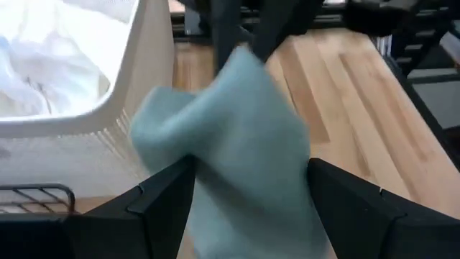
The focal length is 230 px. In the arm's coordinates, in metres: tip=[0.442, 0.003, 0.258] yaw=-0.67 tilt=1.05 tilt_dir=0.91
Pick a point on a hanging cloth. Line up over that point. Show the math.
Hanging cloth: at (230, 144)
Spot straight below the gripper: (253, 171)
Gap right in the picture ≈ -0.010 m
Gap up in the picture ≈ 0.003 m
Picture right, in the arm's axes = (cos(yaw), sin(yaw)) = (cos(-0.67), sin(-0.67)) = (0.784, -0.621)
Picture up, in the arm's axes = (-sin(yaw), cos(yaw)) = (0.621, 0.784)
Move = gap right * picture right + gap up * picture up = -0.010 * (0.784, -0.621) + 0.003 * (0.621, 0.784) = (-0.006, 0.009) m
Goal = tip + move = (0.442, 0.003) + (-0.006, 0.009) = (0.436, 0.012) m
Distance to move = sqrt((-0.006)^2 + 0.009^2) = 0.011 m
Lined up to begin with (within 0.02 m)? 0.011 < 0.02, so yes
